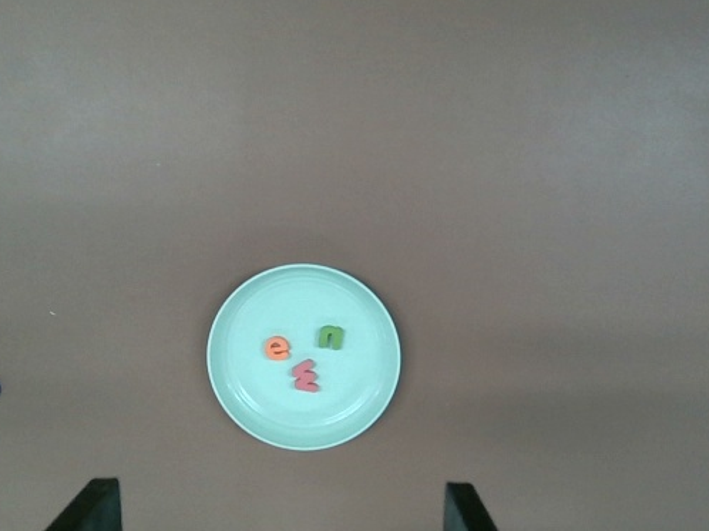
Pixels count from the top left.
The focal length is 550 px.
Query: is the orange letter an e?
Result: Yes, the orange letter is an e.
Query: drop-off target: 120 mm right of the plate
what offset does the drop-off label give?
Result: The label gives 120 mm.
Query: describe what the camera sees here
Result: A round plate with a few small colored letters on it sits on a plain brownish-gray surface, with two dark gripper fingers at the bottom edge.
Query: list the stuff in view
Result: plate, three letters, two gripper fingertips, brownish-gray surface
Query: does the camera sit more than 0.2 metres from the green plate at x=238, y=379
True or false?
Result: true
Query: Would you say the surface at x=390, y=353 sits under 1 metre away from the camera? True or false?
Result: true
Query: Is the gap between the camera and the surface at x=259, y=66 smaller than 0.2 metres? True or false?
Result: false
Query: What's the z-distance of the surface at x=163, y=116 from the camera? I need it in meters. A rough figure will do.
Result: 0.55 metres
